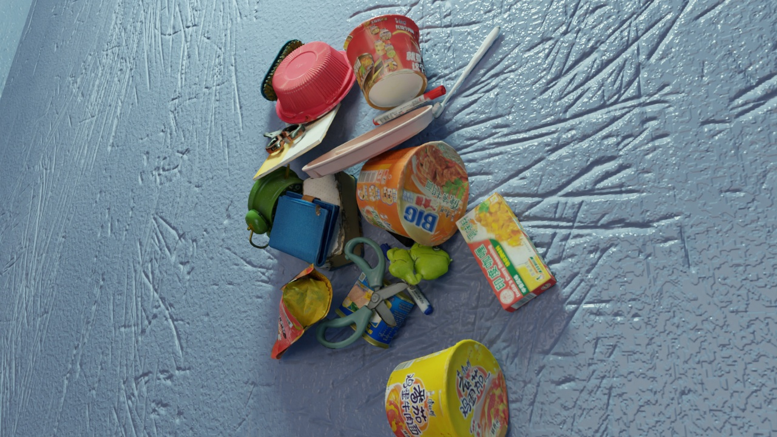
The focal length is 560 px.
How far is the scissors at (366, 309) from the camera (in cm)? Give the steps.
Edges: (371, 239), (333, 348)
Real size parallel to the image plane ≈ 17.5 cm
Apparent size = √((371 − 333)² + (348 − 239)²) = 115 px
Depth = focal length × real size ÷ apparent size = 560 × 17.5 ÷ 115 = 85.2 cm
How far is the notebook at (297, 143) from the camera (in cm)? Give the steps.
Edges: (253, 179), (340, 104)
Real size parallel to the image plane ≈ 20.9 cm
Apparent size = √((340 − 253)² + (179 − 104)²) = 115 px
Depth = focal length × real size ÷ apparent size = 560 × 20.9 ÷ 115 = 101.8 cm
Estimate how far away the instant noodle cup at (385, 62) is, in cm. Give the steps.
Edges: (370, 18), (405, 102)
Real size parallel to the image plane ≈ 15.5 cm
Apparent size = √((405 − 370)² + (102 − 18)²) = 91 px
Depth = focal length × real size ÷ apparent size = 560 × 15.5 ÷ 91 = 95.4 cm
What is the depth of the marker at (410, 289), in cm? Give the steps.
Edges: (386, 243), (429, 314)
Real size parallel to the image plane ≈ 12.9 cm
Apparent size = √((429 − 386)² + (314 − 243)²) = 83 px
Depth = focal length × real size ÷ apparent size = 560 × 12.9 ÷ 83 = 87.0 cm
